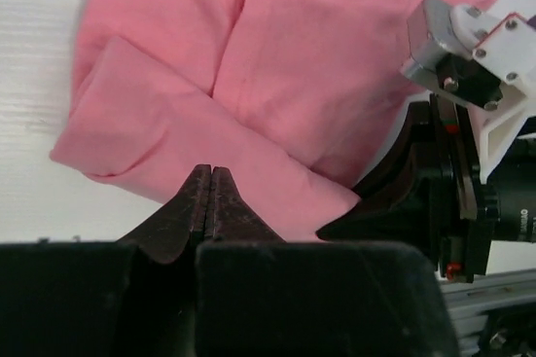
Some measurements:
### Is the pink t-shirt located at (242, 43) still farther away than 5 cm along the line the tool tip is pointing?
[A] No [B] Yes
[B]

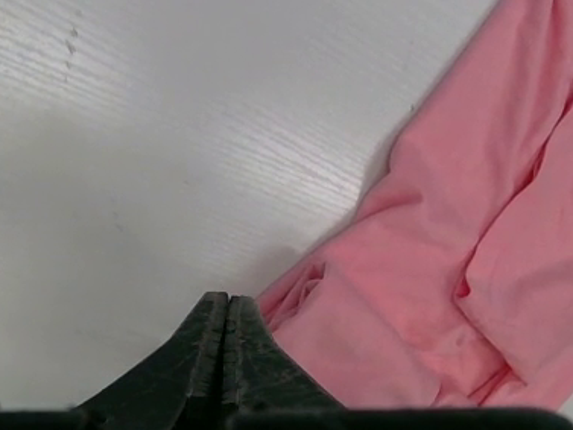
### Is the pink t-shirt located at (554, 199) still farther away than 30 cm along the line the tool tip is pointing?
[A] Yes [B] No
[B]

